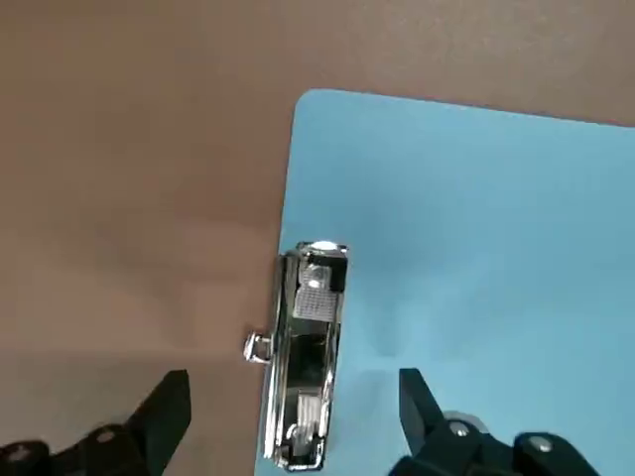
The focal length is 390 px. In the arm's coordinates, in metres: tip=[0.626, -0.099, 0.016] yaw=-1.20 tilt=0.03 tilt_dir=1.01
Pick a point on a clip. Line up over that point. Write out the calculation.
Clip: pixel (308, 351)
Going straight down, the gripper lands at: (297, 374)
Error right in the picture: about 0.005 m
Error up in the picture: about 0.009 m
Picture right, in the arm's axes = (cos(yaw), sin(yaw)) = (cos(-1.20), sin(-1.20)) = (0.362, -0.932)
Picture up, in the arm's axes = (-sin(yaw), cos(yaw)) = (0.932, 0.362)
Move = error right * picture right + error up * picture up = 0.005 * (0.362, -0.932) + 0.009 * (0.932, 0.362) = (0.010, -0.001) m
Target = tip + move = (0.626, -0.099) + (0.010, -0.001) = (0.636, -0.100) m
Length of the move = sqrt(0.010^2 + (-0.001)^2) = 0.010 m
Lined up before moving (within 0.02 m)? 0.010 < 0.02, so yes
